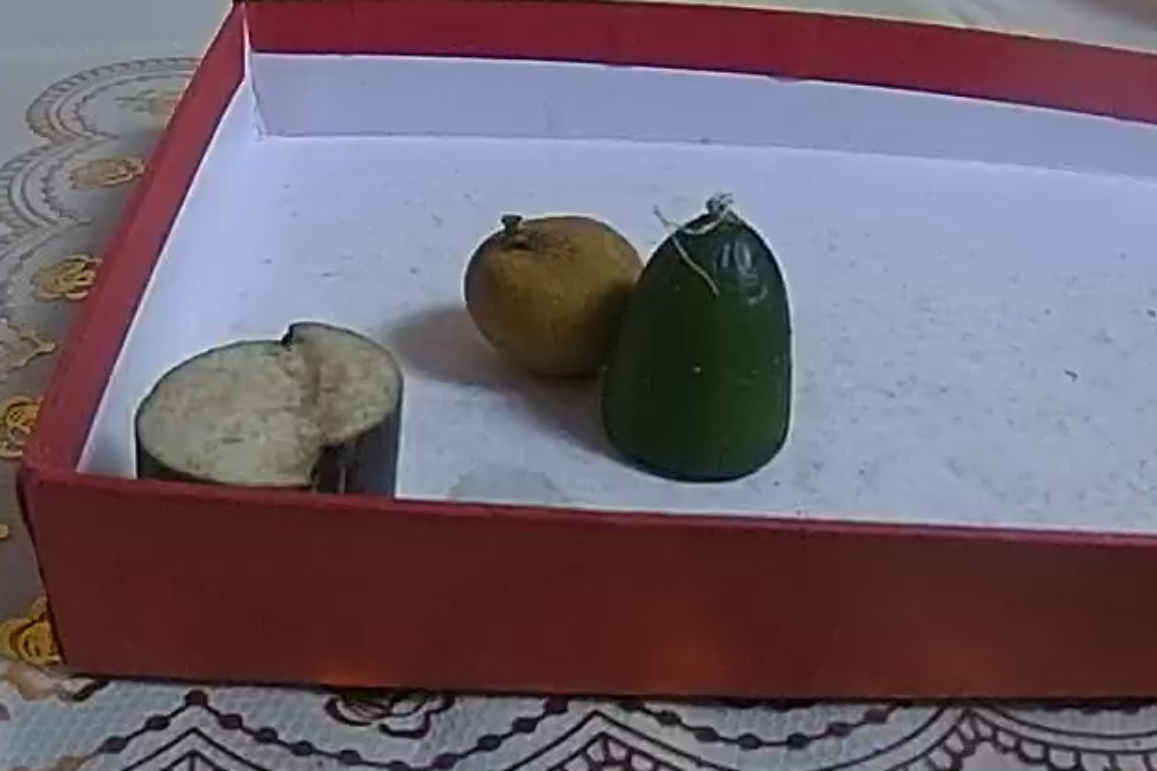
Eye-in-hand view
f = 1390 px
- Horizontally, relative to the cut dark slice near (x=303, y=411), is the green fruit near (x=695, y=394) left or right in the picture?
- right
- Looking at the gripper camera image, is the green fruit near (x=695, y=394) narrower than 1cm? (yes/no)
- no
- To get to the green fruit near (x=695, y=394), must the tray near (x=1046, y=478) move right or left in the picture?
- left
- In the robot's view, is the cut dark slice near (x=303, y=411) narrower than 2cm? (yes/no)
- no
